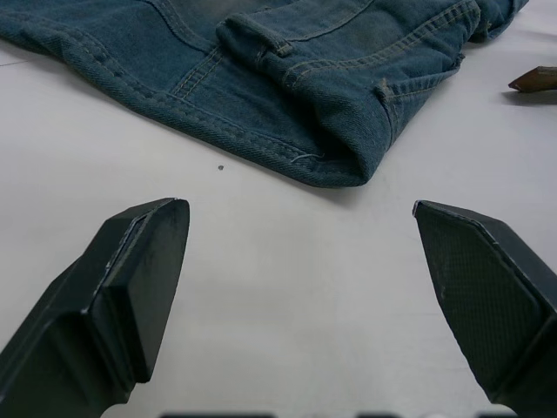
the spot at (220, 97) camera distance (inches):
7.9
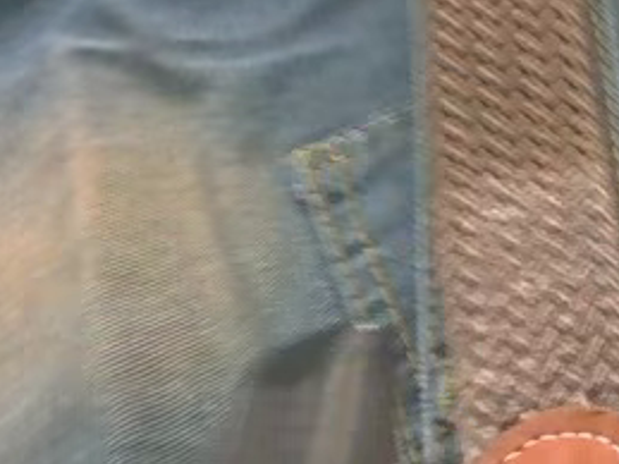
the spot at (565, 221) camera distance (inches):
4.8
